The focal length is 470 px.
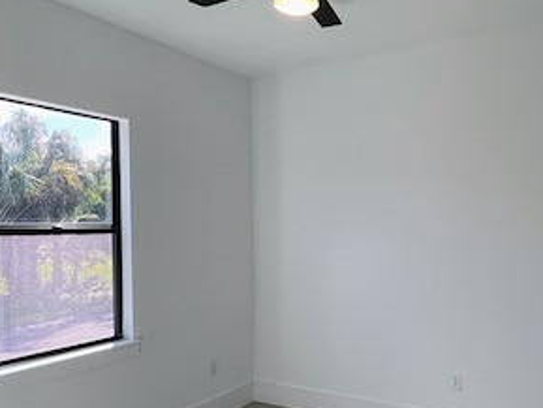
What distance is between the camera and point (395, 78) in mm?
3368

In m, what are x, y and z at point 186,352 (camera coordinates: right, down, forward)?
(-0.57, 1.09, 3.51)

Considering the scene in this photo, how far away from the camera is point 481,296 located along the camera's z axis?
293 centimetres

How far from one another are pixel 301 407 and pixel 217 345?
2.78 feet

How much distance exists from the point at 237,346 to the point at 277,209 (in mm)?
1177

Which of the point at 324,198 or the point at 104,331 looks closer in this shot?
the point at 104,331

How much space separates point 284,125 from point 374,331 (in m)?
1.80

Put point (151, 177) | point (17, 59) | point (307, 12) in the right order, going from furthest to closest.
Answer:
point (151, 177)
point (17, 59)
point (307, 12)

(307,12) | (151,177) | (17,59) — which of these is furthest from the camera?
(151,177)

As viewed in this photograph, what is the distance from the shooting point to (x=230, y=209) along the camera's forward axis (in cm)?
393

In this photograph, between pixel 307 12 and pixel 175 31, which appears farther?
pixel 175 31

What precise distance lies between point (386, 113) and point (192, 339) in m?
2.18

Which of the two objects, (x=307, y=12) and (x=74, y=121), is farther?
(x=74, y=121)

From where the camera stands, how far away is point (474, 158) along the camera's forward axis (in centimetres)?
300

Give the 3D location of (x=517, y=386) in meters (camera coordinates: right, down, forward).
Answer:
(1.60, 1.18, 2.76)

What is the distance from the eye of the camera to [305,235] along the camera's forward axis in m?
3.82

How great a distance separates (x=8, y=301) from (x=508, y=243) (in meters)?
2.91

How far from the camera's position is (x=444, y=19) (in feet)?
9.27

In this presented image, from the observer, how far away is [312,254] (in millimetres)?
3778

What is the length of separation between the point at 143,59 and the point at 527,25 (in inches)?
97.8

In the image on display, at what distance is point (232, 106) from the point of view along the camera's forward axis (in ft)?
13.1

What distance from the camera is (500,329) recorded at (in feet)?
9.34

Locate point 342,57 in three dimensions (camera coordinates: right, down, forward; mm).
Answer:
(571, -1089, 3572)
